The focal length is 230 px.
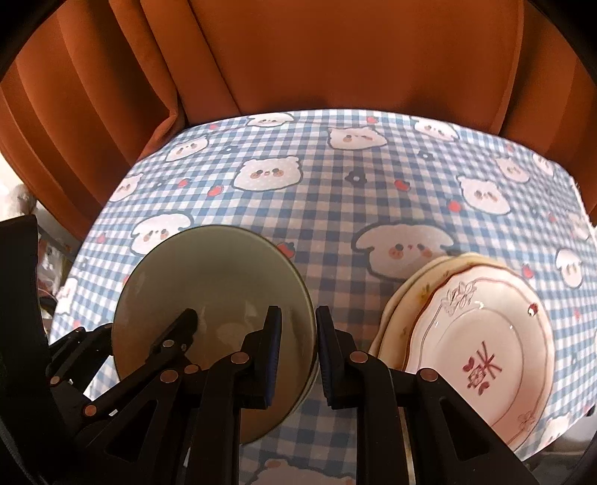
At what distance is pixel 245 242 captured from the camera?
134mm

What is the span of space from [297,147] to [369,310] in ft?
0.895

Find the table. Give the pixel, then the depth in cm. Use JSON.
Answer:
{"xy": [336, 194], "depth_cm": 27.8}

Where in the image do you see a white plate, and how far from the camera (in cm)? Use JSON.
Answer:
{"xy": [481, 336], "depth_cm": 14.4}

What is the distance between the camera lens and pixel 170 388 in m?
0.061

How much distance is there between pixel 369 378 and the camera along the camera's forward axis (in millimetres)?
67

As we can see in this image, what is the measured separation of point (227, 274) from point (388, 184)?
235 millimetres

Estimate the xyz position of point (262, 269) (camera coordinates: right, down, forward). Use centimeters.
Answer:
(-2.1, 0.8, 13.9)

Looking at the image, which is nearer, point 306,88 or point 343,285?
point 343,285

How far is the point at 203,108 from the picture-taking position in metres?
0.406

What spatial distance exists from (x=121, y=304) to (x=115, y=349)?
1.18 inches

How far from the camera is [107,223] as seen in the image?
0.327m

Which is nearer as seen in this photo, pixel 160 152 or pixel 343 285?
pixel 343 285

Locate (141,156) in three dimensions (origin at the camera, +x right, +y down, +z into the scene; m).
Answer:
(-0.371, -0.238, 0.424)

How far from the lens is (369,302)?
0.670 feet

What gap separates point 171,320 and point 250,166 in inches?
10.31

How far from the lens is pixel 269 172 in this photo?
31.6 cm

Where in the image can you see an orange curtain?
(299, 56)

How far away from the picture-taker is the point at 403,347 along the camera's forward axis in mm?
141

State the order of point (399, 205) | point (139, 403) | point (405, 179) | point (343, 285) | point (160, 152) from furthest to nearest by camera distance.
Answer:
point (160, 152) > point (405, 179) > point (399, 205) > point (343, 285) > point (139, 403)
